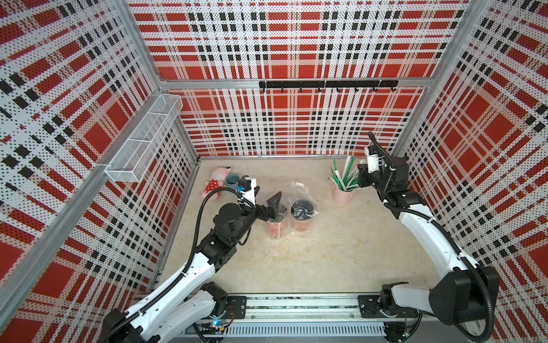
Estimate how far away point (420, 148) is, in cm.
103.7
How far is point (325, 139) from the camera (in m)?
1.21
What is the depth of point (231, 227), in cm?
54.0
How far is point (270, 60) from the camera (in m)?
0.85
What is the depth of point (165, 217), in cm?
97.5
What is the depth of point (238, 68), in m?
0.88
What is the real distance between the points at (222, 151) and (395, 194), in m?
0.99
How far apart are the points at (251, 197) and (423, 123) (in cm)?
92.6
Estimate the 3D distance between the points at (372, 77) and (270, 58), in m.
0.45
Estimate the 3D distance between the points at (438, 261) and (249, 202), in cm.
47.3
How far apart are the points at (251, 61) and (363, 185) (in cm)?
66.3
